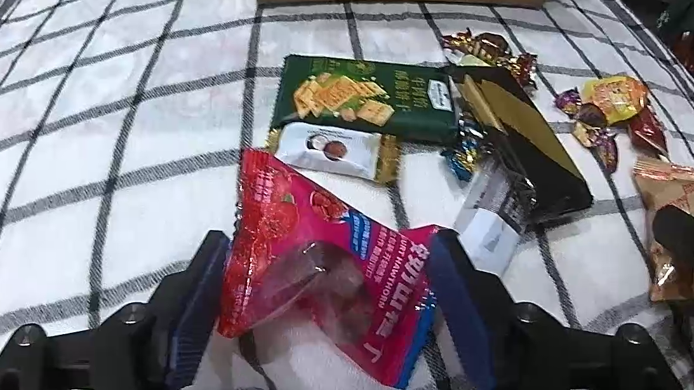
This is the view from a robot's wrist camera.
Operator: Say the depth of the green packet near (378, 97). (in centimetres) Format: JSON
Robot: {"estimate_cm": 17.8}
